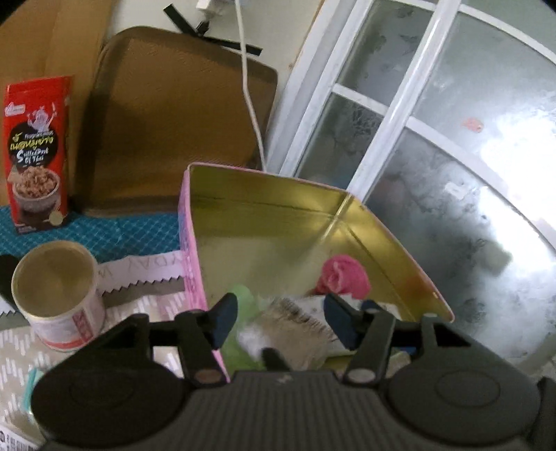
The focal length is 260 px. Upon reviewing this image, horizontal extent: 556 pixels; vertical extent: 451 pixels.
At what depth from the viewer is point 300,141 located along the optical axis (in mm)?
579

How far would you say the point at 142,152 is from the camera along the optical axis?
1.213ft

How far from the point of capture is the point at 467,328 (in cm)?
37.0

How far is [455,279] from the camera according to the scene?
14.92 inches

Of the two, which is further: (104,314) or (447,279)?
(447,279)

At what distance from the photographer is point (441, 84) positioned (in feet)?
1.054

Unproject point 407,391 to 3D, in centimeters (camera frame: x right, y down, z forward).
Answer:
(3.0, 3.7, 5.0)

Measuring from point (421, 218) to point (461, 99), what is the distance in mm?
224

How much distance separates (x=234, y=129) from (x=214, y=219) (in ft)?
0.684

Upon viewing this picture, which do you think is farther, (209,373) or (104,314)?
(104,314)

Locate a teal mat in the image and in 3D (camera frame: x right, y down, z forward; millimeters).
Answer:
(122, 232), at (-202, -7, 276)

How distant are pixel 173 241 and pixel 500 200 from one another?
0.484 meters

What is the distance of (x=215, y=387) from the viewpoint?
56 millimetres

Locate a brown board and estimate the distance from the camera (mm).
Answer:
(181, 114), 374 mm

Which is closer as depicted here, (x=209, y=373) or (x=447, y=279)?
(x=209, y=373)

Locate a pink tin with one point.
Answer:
[264,194]

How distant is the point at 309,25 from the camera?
427mm

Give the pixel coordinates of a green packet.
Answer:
[243, 295]

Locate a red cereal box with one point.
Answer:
(37,152)

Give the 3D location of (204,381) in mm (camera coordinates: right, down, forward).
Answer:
(-20, 37, 56)

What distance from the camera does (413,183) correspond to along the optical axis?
1.322ft

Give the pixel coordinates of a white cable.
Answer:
(244,79)

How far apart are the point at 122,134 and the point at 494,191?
1.960ft
